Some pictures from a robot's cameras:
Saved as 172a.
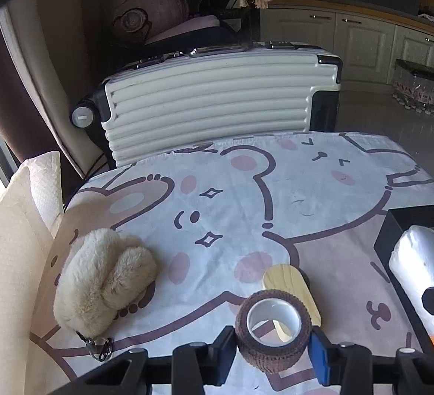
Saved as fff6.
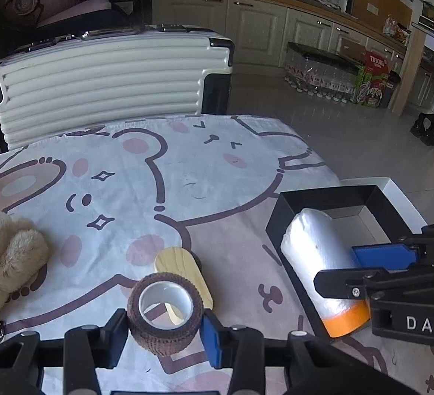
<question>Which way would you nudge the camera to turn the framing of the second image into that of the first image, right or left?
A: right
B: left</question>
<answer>B: left</answer>
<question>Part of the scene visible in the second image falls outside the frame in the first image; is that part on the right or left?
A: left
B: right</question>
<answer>B: right</answer>
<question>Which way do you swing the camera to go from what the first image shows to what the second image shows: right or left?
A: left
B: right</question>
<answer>B: right</answer>
